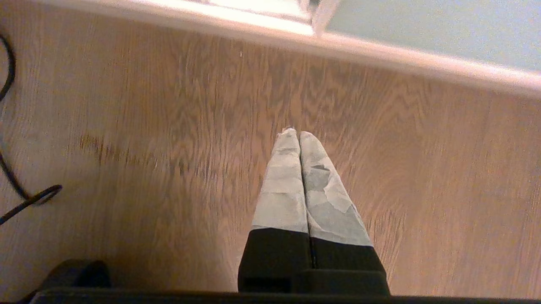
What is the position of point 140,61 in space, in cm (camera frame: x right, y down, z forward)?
(-27.4, -18.7, 55.5)

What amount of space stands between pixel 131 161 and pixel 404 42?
0.572 m

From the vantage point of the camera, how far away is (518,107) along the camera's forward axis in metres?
0.605

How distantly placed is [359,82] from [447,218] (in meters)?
0.368

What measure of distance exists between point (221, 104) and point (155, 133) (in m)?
0.152

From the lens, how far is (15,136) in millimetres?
553

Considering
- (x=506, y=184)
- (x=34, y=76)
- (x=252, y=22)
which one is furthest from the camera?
(x=506, y=184)

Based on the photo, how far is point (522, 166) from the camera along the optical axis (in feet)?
2.021

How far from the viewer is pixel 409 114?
592 mm

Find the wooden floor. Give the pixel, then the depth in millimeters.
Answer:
(169,126), 568 millimeters

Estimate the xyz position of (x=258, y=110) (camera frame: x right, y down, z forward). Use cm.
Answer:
(-3.3, -8.8, 57.5)

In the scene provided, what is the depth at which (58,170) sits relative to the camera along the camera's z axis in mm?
563

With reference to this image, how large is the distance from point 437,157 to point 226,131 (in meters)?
0.467

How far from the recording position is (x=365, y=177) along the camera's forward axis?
59.8 cm

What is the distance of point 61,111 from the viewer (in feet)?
1.820

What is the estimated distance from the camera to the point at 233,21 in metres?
0.494

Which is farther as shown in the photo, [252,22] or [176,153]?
[176,153]

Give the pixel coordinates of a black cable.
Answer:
[25, 198]

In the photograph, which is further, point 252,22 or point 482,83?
point 482,83
